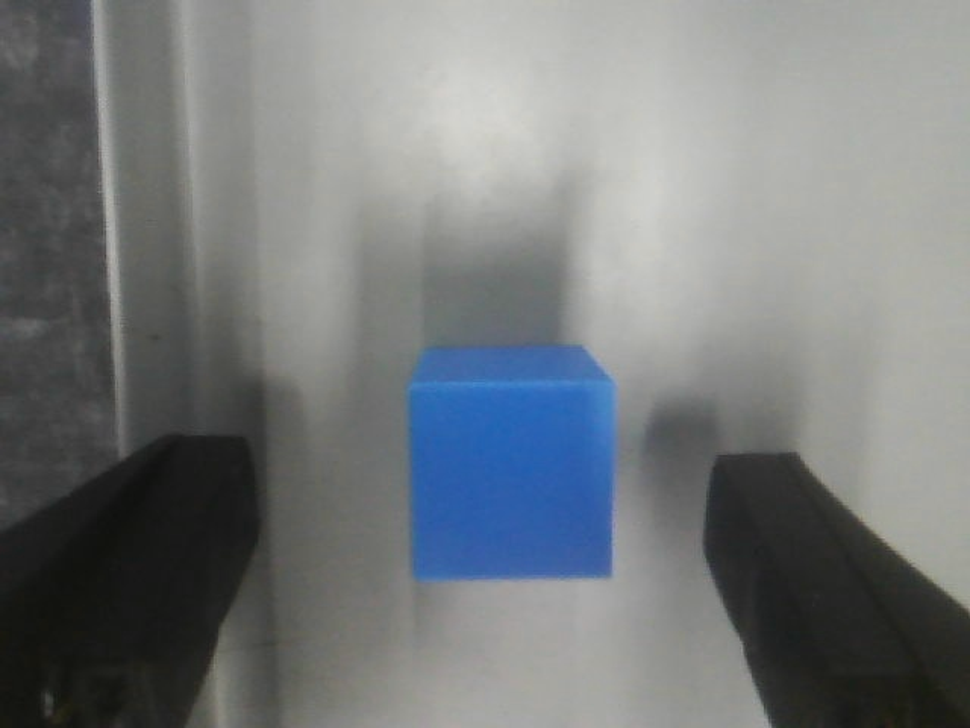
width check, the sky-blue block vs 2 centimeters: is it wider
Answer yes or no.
yes
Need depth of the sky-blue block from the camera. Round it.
12 centimeters
